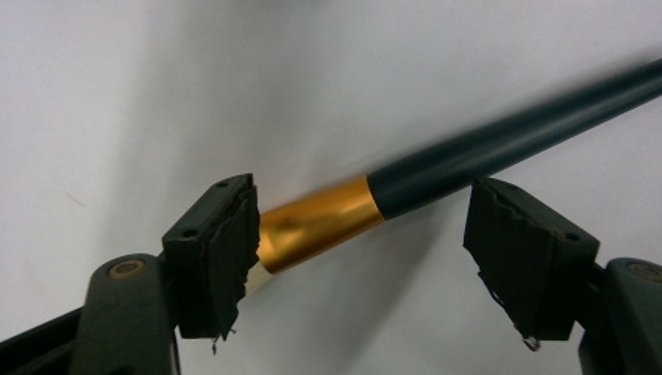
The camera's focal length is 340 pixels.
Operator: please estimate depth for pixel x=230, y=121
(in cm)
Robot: Its depth is about 12.5 cm.
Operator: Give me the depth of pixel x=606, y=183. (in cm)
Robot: Around 11.0 cm.
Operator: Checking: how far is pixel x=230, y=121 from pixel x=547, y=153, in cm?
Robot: Estimated: 11.0 cm.
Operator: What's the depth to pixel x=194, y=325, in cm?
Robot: 7.2 cm, roughly.
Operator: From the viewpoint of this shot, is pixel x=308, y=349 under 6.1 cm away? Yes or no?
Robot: No
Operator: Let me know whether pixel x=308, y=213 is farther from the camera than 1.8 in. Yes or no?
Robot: Yes
